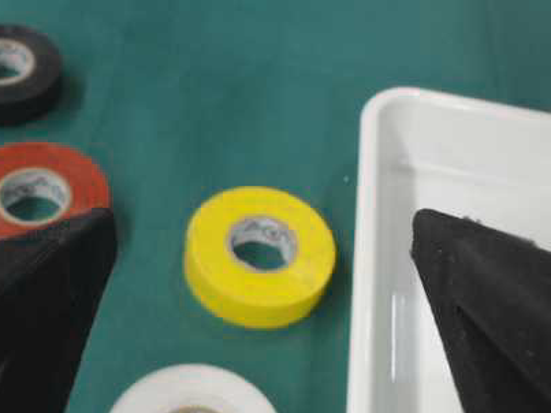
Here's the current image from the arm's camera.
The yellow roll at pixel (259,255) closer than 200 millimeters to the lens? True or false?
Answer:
false
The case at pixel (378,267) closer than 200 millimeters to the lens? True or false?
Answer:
false
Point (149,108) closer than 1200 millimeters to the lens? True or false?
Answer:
true
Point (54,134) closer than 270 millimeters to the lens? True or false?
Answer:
false
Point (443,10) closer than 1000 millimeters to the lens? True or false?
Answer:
true
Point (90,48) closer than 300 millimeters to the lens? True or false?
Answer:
false
